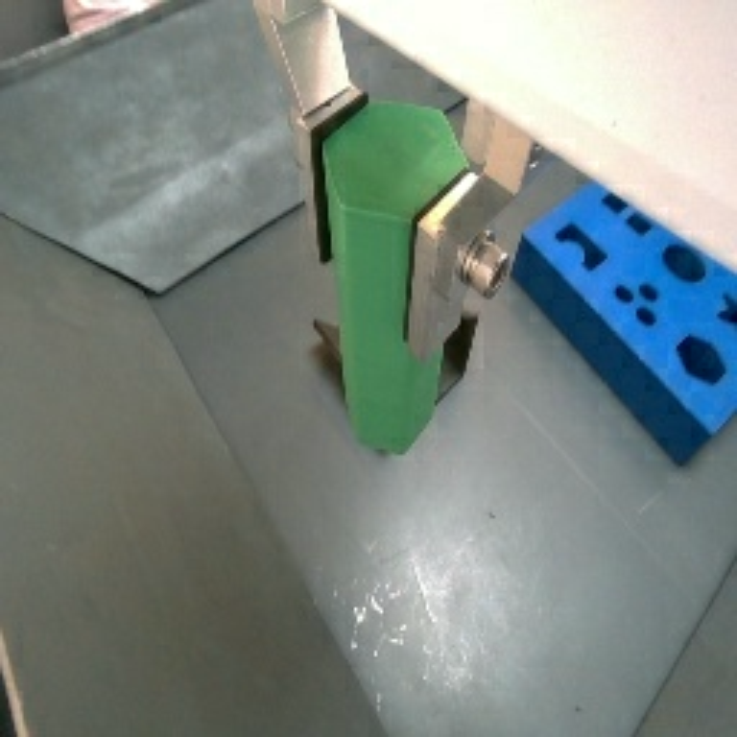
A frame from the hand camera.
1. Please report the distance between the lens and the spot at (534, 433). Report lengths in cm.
44.1
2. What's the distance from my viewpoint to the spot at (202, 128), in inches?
20.8
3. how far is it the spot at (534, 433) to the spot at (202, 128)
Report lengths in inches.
17.7
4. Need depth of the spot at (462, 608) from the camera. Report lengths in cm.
37.1
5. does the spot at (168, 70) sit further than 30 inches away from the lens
nope
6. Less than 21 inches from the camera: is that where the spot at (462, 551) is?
yep
